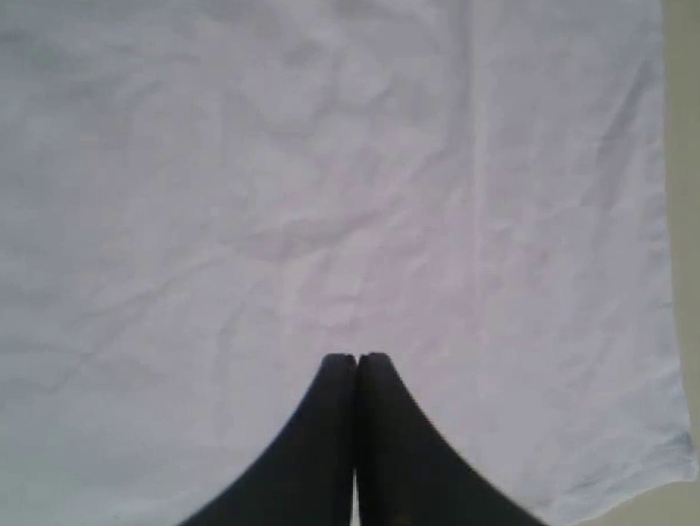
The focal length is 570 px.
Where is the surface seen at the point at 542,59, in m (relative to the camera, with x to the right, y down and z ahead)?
(0.089, -0.094, 0.260)

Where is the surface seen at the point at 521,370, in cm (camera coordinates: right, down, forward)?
(8.5, 5.3, 28.5)

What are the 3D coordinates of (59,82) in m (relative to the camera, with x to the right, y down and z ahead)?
(-0.104, -0.065, 0.204)

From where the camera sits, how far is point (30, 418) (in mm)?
221

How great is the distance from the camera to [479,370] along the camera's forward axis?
0.912ft

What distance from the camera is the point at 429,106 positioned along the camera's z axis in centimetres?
24.7

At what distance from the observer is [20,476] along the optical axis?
0.733 ft

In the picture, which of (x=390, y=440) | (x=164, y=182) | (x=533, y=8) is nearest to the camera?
(x=390, y=440)

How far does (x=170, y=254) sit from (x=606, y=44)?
22.3 centimetres

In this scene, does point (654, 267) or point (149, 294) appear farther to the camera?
point (654, 267)

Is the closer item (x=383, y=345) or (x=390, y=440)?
(x=390, y=440)

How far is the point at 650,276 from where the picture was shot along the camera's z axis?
0.30 metres

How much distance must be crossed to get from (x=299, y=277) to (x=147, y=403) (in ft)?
0.26

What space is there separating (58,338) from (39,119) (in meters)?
0.08

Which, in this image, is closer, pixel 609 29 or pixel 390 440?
pixel 390 440

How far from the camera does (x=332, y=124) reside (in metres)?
0.24

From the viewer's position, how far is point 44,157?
207mm

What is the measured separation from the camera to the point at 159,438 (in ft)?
0.78

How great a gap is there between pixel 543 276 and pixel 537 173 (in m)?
0.05

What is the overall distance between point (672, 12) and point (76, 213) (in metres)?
0.29

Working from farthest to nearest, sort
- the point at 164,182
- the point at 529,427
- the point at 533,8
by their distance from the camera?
the point at 529,427, the point at 533,8, the point at 164,182

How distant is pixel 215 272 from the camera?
232 mm

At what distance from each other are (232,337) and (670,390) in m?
0.24
